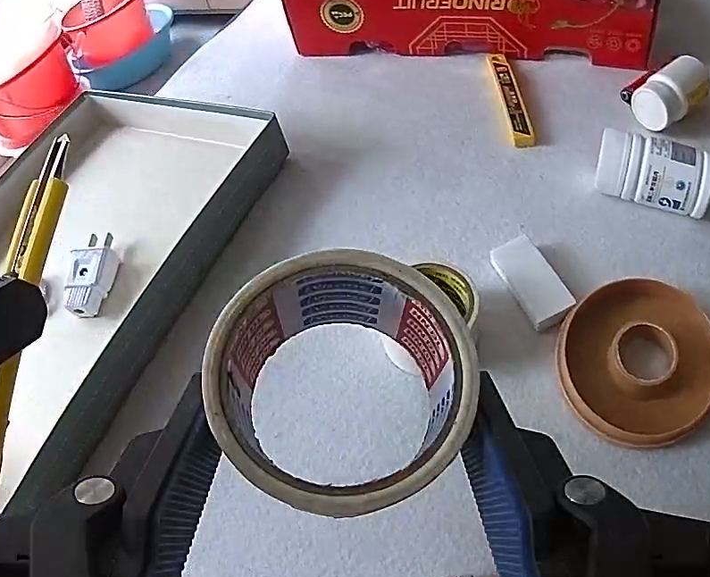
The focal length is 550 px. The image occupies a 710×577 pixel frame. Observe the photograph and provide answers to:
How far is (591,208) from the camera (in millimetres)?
293

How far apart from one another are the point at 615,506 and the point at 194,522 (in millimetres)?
71

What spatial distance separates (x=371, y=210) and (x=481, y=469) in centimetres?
23.8

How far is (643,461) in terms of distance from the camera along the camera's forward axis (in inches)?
8.39

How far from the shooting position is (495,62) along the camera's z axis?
0.370 meters

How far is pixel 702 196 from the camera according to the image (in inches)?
9.94

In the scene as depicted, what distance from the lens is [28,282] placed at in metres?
0.133

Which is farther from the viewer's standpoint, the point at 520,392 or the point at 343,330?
the point at 343,330

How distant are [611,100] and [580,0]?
0.074 meters

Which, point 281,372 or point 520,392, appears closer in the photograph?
point 520,392

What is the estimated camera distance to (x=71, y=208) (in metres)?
0.365

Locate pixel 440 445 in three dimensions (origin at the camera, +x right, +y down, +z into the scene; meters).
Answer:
(0.015, 0.028, 0.094)

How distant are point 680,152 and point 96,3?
5.138ft

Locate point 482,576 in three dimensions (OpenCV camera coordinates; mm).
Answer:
(53, 120, 202)

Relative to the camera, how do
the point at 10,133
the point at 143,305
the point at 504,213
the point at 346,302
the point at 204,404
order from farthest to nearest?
the point at 10,133 > the point at 504,213 > the point at 143,305 > the point at 346,302 > the point at 204,404

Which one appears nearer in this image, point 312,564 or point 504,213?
point 312,564

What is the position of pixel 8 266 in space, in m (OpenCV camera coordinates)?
(-0.103, -0.005, 0.140)

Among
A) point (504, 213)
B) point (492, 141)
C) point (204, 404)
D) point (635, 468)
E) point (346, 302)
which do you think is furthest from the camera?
point (492, 141)

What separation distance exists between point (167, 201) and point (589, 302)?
267 mm

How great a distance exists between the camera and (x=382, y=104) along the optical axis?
0.375m

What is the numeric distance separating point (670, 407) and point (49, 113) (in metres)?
1.438

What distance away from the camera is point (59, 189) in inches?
5.63

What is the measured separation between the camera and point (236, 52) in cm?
45.1
